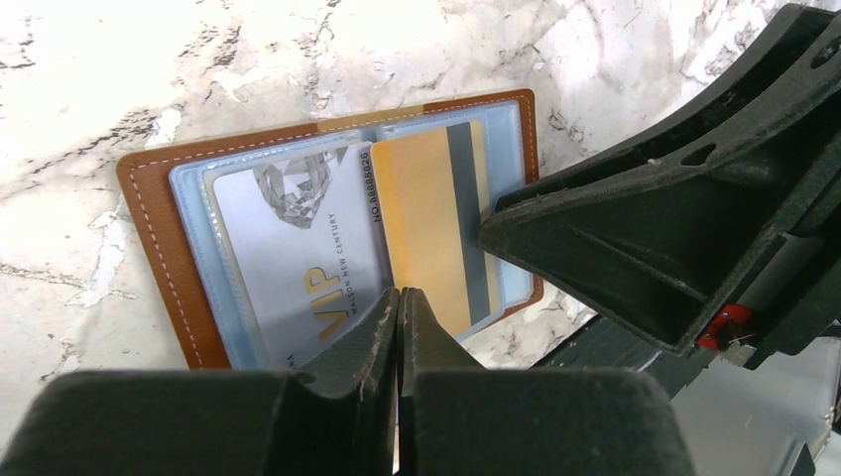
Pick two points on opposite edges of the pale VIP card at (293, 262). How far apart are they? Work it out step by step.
Real span ≈ 5.1 cm
Edges: (242, 276), (383, 238)
Span in pixels = sqrt((383 - 242)^2 + (276 - 238)^2) = 146 px
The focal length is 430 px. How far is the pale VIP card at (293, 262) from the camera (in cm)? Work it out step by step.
Distance = focal length * real span / span in pixels = 430 * 5.1 / 146 = 15.0 cm
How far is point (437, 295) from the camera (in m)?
0.18
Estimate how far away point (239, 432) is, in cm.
3.1
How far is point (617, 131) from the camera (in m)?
0.24
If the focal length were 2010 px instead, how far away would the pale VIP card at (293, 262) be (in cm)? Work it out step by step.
Distance = focal length * real span / span in pixels = 2010 * 5.1 / 146 = 70.2 cm
